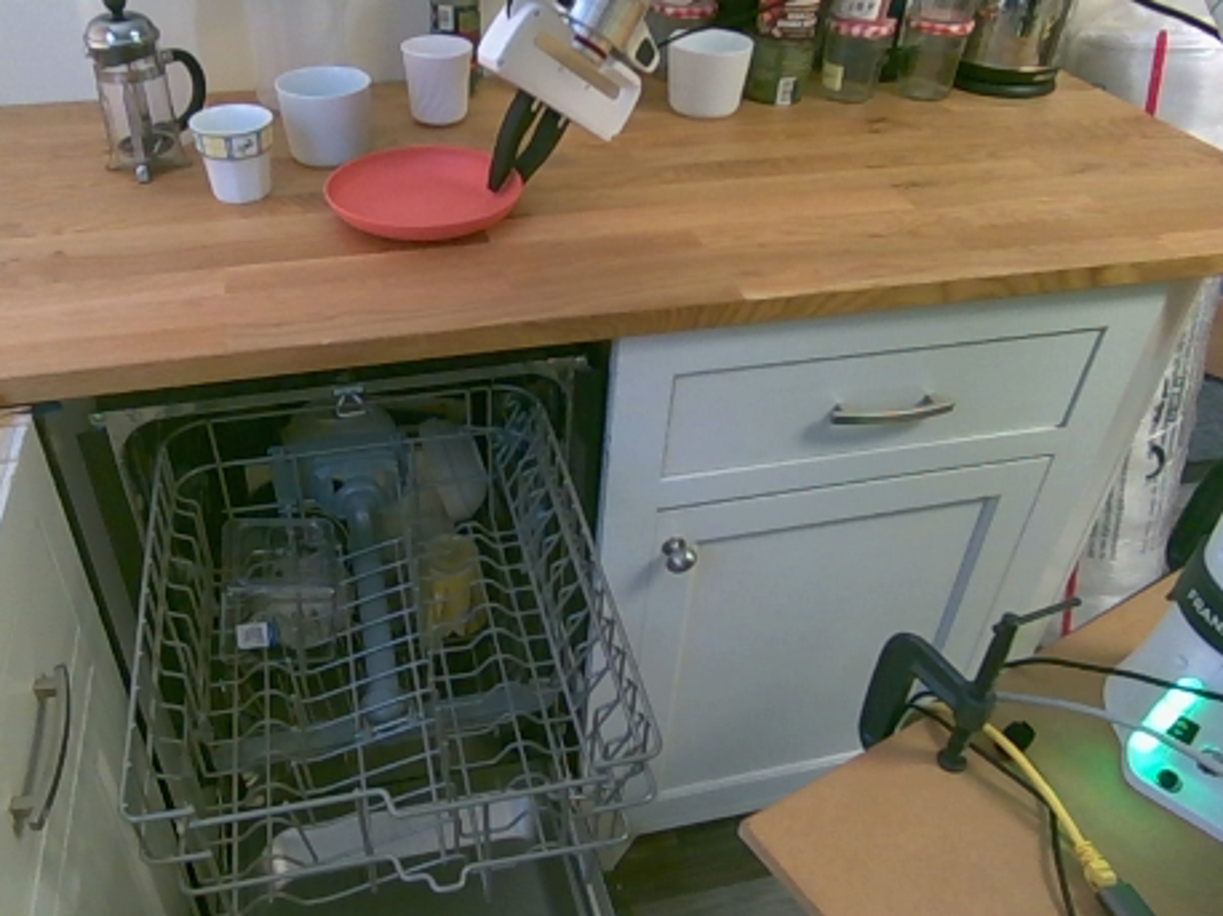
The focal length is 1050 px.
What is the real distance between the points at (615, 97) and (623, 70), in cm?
3.1
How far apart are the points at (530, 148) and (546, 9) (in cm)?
14.6
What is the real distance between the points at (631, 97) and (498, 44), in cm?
18.4
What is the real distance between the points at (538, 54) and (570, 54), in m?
0.04
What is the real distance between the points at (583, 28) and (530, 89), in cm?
7.6
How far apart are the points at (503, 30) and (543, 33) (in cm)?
4.3
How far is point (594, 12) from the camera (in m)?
0.99
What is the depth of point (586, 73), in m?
1.05
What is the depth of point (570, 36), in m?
1.01
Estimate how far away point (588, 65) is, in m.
1.04
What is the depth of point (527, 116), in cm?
103.9
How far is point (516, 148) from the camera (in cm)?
105.3
